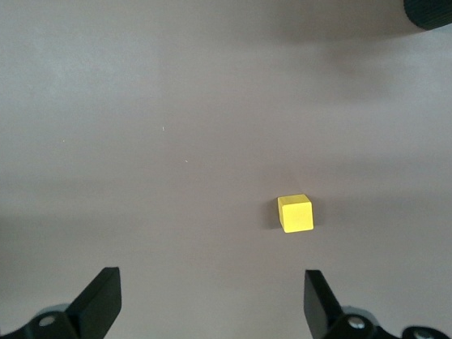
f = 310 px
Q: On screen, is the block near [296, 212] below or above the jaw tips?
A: above
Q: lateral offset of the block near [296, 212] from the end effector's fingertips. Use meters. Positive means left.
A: -0.113
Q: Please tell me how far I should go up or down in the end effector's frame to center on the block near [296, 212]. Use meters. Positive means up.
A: -0.063
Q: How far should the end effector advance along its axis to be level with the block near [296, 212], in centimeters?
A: 35.0
